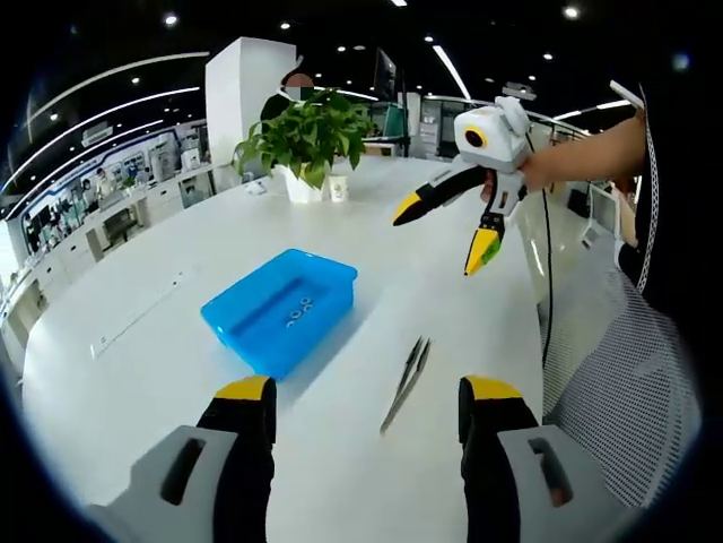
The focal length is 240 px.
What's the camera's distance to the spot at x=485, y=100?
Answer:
390.5 centimetres
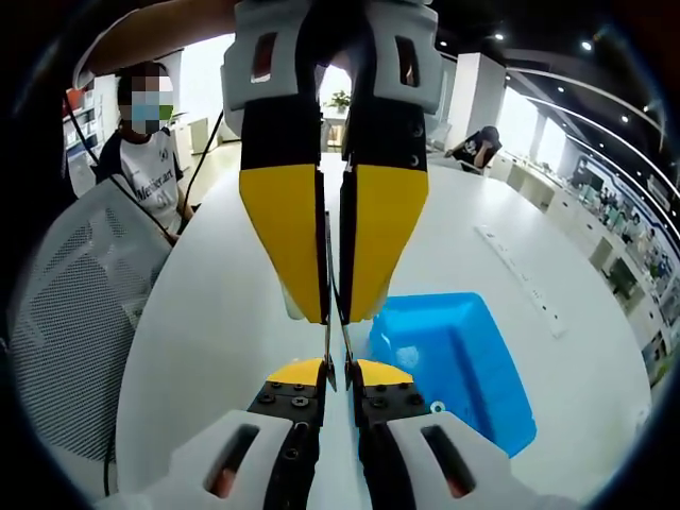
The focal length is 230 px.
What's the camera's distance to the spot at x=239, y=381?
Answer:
16.4 centimetres
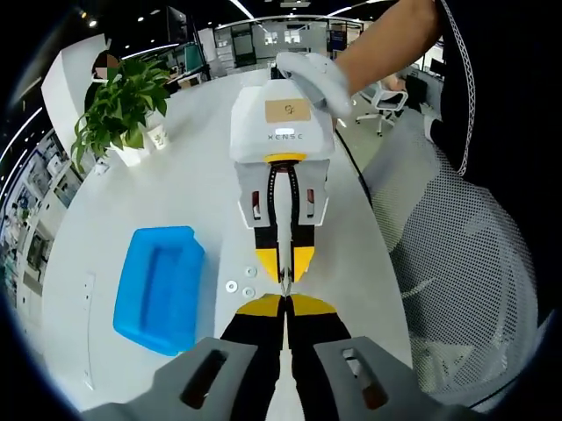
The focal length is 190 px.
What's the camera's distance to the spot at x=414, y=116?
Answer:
19.7 centimetres
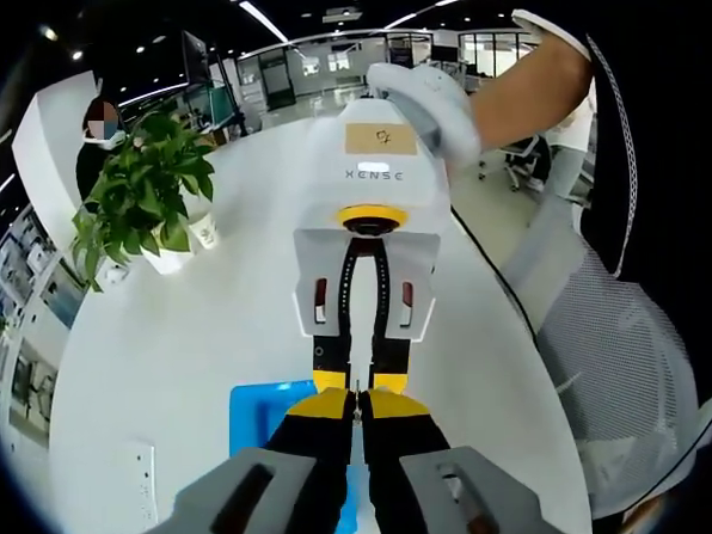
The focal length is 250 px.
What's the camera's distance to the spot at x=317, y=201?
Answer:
9.0 centimetres
